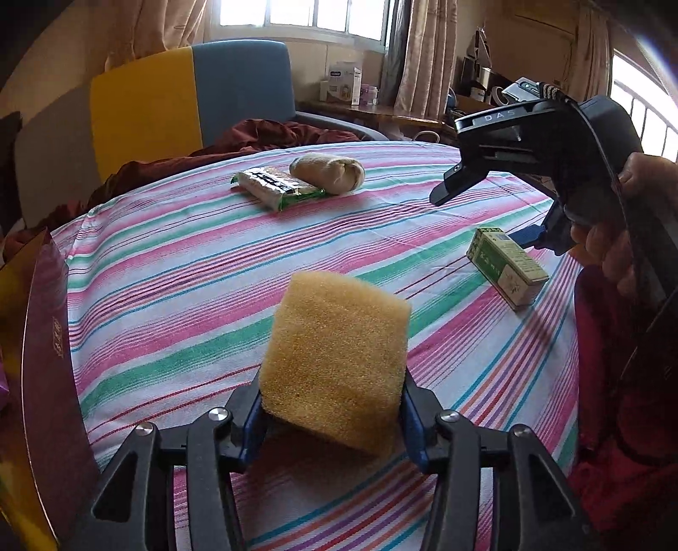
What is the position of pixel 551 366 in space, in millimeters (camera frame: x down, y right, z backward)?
(51, 156, -131)

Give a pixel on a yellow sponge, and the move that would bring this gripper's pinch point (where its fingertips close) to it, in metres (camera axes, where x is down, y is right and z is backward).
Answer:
[334,363], offset (-0.010, 0.001, 0.039)

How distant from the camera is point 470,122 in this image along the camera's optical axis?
0.130 m

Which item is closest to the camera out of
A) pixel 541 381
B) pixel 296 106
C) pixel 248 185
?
pixel 541 381

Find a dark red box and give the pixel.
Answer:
[46,360]

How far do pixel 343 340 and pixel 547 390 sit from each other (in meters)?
0.145

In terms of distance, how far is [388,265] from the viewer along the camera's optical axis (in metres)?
0.192

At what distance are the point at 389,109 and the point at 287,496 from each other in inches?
58.37

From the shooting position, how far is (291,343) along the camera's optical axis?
0.097 meters

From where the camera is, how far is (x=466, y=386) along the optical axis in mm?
124

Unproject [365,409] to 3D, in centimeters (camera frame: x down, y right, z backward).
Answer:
(4.0, 1.1, -8.4)

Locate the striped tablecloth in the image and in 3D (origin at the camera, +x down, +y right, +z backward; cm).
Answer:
(203,288), at (-0.4, -8.7, -15.9)

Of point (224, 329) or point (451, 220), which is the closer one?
point (224, 329)

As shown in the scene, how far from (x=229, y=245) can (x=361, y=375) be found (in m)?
0.156

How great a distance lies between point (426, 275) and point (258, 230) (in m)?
0.144

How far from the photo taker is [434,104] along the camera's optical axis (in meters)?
1.270

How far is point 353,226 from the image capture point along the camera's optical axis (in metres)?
0.227

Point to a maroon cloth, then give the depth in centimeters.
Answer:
[262, 132], 52.3 centimeters

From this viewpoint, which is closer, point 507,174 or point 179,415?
point 179,415

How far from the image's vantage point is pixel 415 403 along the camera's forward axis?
3.19 inches

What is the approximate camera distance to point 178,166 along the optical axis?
0.332m
